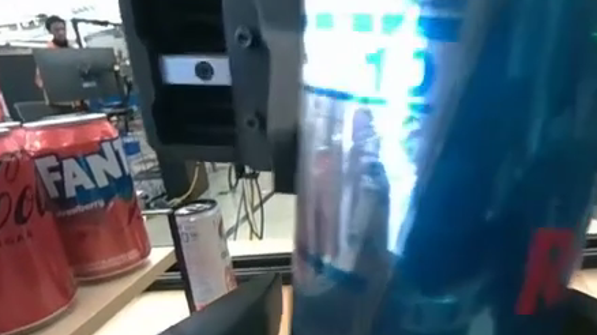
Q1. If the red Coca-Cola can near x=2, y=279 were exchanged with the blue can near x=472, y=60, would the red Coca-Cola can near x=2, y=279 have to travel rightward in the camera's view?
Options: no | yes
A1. yes

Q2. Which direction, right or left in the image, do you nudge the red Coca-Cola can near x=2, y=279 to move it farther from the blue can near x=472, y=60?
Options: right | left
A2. left

